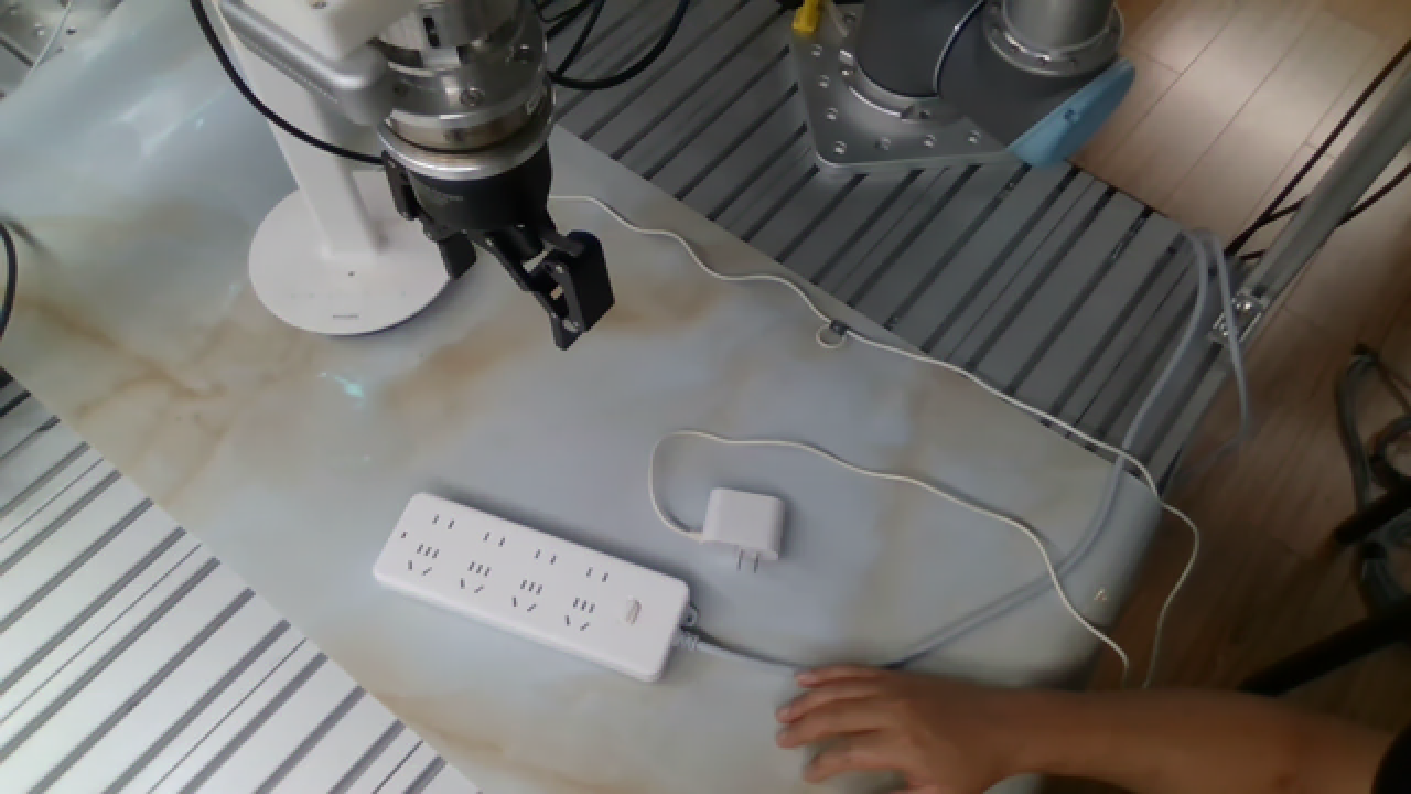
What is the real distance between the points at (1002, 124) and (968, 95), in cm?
4.1
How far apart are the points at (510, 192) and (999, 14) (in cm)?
51.4
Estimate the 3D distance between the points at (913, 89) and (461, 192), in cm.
60.7
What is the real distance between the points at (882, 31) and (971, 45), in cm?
9.5
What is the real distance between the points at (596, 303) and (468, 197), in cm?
10.2
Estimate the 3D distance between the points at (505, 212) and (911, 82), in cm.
57.9
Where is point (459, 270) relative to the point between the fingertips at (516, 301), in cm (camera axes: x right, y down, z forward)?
-3.8, -2.1, 0.8
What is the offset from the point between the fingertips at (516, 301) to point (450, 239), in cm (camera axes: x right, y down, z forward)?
-3.8, -3.7, -1.7
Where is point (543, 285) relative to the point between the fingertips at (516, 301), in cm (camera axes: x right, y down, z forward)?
2.8, -0.2, -7.0
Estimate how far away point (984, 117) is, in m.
0.910
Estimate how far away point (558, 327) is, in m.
0.606
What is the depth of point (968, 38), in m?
0.890
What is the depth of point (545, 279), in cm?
57.9
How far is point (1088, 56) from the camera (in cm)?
82.2
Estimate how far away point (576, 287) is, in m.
0.553
